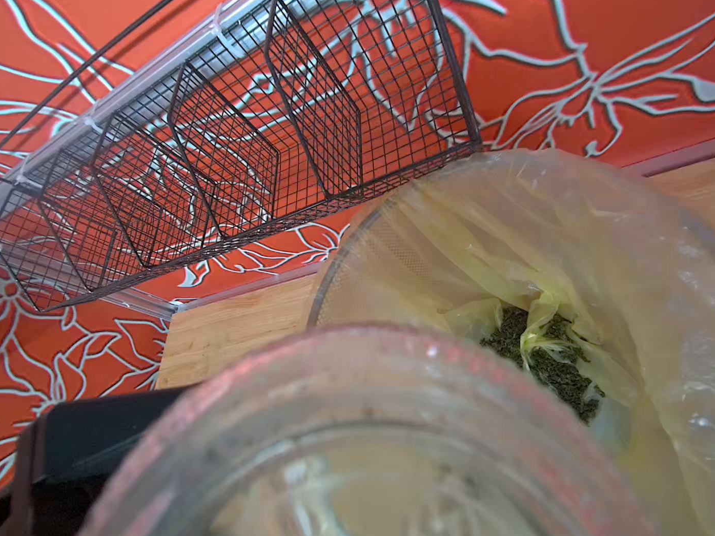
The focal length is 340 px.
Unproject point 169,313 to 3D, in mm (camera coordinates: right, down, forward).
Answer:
(-475, 109, 900)

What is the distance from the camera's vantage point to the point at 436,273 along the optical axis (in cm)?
34.0

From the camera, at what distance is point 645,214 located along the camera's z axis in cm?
15.9

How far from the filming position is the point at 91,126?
0.390 metres

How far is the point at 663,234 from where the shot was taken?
0.501 ft

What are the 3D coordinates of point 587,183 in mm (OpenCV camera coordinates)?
(126, -43, 181)

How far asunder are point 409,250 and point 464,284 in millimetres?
93

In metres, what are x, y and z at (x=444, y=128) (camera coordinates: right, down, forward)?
(0.109, -0.163, 0.426)

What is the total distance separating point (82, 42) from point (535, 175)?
1.394 feet

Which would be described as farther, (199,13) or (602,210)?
(199,13)

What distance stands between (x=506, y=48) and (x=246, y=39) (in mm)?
252

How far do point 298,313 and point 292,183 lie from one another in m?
0.253

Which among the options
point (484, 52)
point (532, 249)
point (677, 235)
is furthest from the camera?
point (484, 52)

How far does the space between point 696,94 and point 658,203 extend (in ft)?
1.183

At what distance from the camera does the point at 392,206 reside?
0.280 meters

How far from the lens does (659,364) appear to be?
0.475ft

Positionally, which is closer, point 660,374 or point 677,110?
point 660,374

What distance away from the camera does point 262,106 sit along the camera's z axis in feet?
1.328

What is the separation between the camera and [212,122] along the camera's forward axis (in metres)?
0.422

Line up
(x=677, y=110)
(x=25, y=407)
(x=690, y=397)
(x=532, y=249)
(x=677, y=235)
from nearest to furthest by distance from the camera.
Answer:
(x=690, y=397) < (x=677, y=235) < (x=532, y=249) < (x=677, y=110) < (x=25, y=407)

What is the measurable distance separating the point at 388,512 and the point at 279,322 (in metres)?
0.641

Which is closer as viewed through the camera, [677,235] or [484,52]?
[677,235]

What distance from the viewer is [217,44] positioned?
31.1cm
